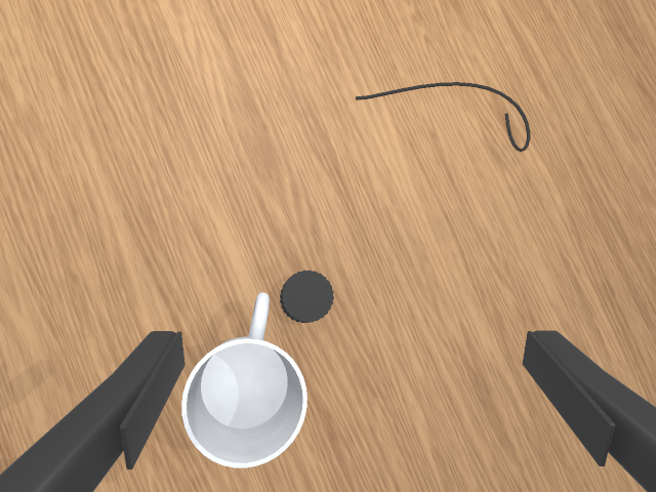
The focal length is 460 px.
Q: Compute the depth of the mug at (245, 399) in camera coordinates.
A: Somewhere near 0.41 m.
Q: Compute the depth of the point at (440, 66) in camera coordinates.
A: Somewhere near 0.51 m.
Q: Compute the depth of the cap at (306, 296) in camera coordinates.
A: Somewhere near 0.41 m.
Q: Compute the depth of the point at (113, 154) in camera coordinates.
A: Somewhere near 0.43 m.
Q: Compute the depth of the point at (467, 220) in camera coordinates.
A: Somewhere near 0.48 m.
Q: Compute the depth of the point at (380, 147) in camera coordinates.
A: Somewhere near 0.48 m.
